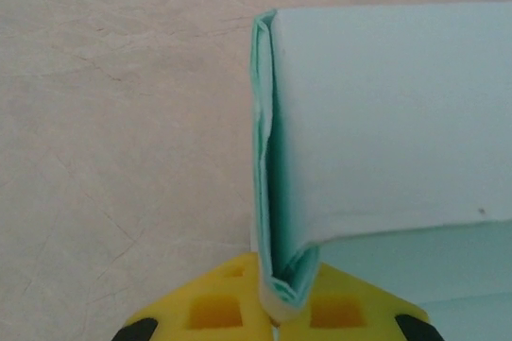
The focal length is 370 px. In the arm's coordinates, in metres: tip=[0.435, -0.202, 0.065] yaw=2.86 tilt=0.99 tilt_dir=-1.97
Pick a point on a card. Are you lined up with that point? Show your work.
Card: at (286, 278)
Where the gripper would land, going straight down: (250, 299)
Error right in the picture ≈ -0.004 m
Error up in the picture ≈ -0.005 m (measured in the arm's xy plane; from this camera angle, the point appears above the landing spot)
Picture right, in the arm's axes = (cos(yaw), sin(yaw)) = (cos(2.86), sin(2.86)) = (-0.961, 0.278)
Picture up, in the arm's axes = (-sin(yaw), cos(yaw)) = (-0.278, -0.961)
Move = error right × picture right + error up × picture up = -0.004 × (-0.961, 0.278) + (-0.005) × (-0.278, -0.961) = (0.005, 0.004) m
Target = tip + move = (0.435, -0.202) + (0.005, 0.004) = (0.440, -0.198) m
Distance to move = √(0.005² + 0.004²) = 0.006 m
Lined up (within 0.02 m)? 0.006 < 0.02, so yes
